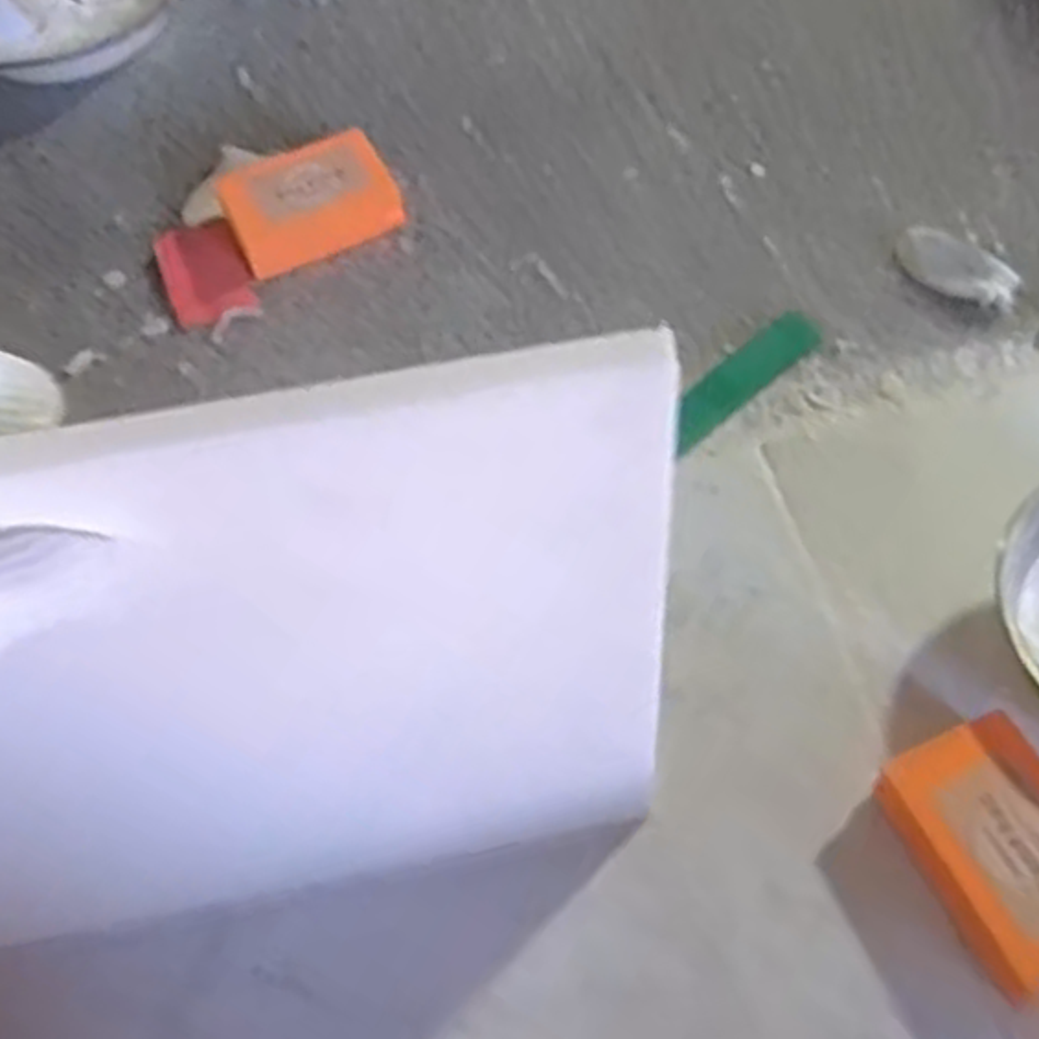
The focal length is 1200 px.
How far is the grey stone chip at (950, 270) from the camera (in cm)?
66.7
